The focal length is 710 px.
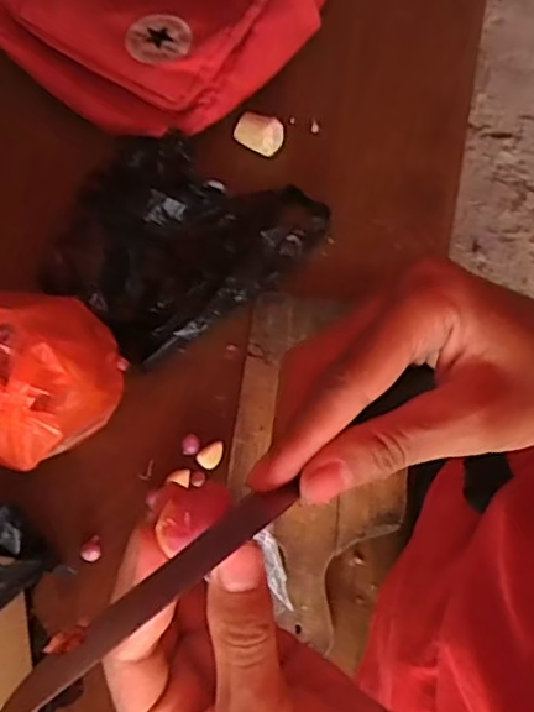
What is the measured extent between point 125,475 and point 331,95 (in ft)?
1.530

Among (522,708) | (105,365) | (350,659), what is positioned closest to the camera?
(522,708)

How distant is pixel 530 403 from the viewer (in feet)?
0.739

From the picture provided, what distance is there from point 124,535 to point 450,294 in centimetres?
52.4

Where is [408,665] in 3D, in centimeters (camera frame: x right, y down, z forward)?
(8.5, 18.6, 40.2)

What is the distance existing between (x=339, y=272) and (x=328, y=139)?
0.537ft

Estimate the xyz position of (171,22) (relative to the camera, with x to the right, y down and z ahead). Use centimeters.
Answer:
(-9.4, -33.9, 78.1)

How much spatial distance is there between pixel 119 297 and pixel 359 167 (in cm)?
29.2

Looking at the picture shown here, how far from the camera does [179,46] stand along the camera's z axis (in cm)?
77.0

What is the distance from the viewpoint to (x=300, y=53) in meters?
0.824

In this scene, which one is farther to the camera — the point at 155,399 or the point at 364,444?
the point at 155,399

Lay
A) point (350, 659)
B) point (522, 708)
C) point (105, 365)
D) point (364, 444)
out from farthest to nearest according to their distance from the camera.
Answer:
point (105, 365), point (350, 659), point (522, 708), point (364, 444)

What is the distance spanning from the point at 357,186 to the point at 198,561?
0.633m

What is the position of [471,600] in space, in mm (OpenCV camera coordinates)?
(105, 125, 343)

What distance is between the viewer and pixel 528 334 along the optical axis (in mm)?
228

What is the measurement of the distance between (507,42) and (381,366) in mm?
1747

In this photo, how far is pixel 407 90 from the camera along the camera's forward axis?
2.630 ft

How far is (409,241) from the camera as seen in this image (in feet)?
2.462

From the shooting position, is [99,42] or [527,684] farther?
[99,42]

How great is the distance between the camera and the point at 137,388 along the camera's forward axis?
2.417ft

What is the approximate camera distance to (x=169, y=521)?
212mm

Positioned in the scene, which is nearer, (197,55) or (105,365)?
(105,365)

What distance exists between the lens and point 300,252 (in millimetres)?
736
